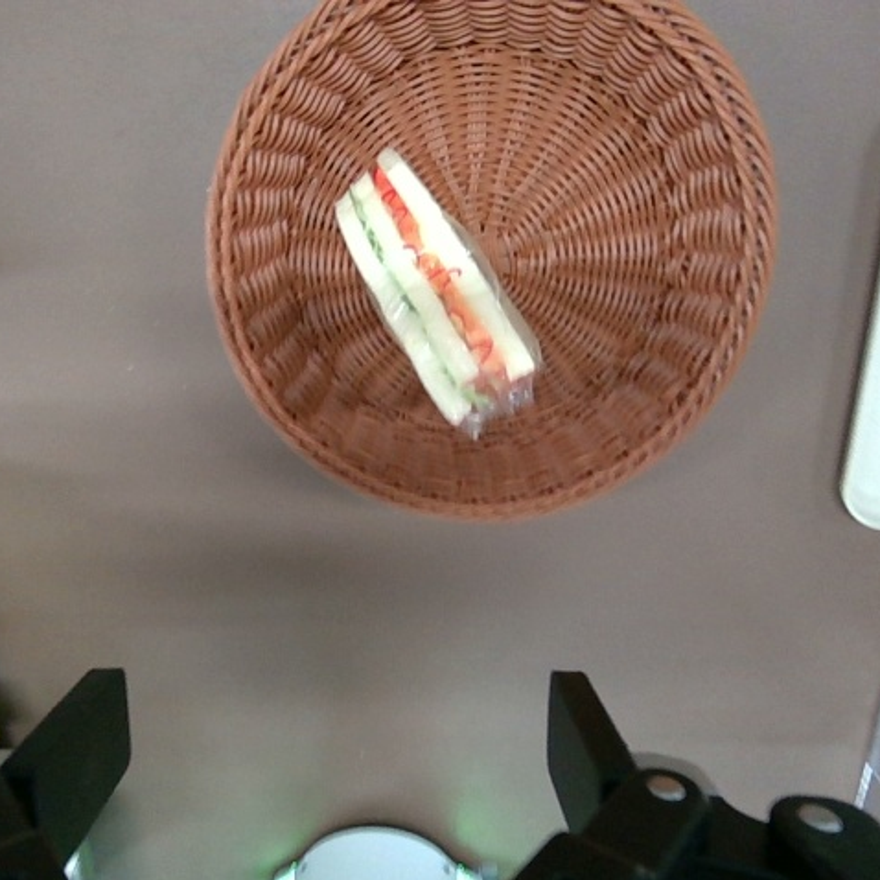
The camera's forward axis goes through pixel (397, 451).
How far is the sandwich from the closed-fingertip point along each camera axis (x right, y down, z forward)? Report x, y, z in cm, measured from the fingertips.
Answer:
(3.0, -12.4, 16.9)
